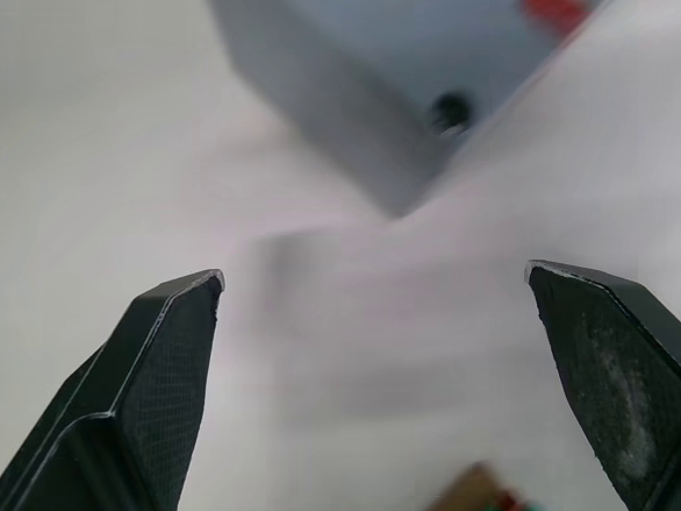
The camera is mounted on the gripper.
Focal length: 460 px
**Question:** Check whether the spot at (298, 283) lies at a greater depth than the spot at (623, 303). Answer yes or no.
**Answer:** Yes.

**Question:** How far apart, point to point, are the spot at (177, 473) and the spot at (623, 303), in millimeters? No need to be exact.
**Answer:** 78

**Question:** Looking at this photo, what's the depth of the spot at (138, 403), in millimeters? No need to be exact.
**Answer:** 64

